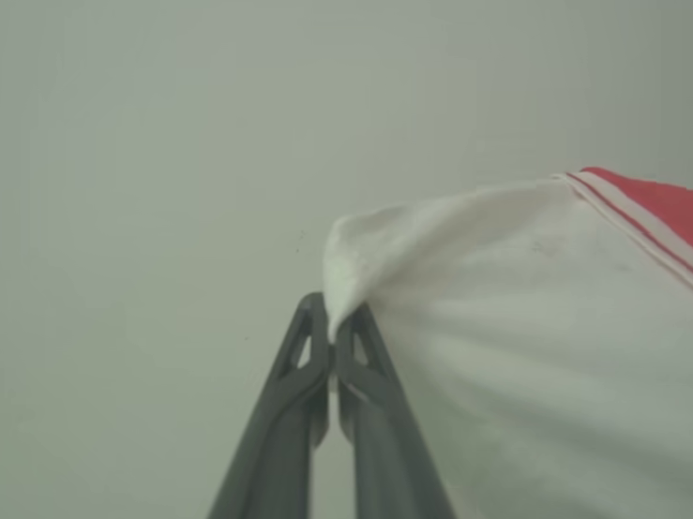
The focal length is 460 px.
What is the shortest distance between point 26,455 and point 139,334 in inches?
5.61

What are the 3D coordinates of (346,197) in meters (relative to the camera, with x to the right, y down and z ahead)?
(0.000, -0.059, 0.442)

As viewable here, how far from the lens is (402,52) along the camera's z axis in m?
0.467

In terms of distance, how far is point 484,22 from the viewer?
0.479 m

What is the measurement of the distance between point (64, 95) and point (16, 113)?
47mm

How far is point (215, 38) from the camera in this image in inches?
17.63

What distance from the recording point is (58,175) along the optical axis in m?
0.425

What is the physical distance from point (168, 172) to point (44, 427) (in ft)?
0.825

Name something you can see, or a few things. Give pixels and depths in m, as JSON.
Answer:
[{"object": "wall", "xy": [37, 137], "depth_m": 0.428}]

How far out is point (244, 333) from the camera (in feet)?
1.357

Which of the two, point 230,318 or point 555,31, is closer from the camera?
point 230,318

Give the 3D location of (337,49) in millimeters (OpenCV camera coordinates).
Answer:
(-9, -208, 459)

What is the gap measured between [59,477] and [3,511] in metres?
0.058

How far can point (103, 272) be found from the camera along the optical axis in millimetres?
415

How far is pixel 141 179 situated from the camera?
0.428 meters

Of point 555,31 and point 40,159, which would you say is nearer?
point 40,159

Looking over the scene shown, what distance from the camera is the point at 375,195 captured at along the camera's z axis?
0.447 meters
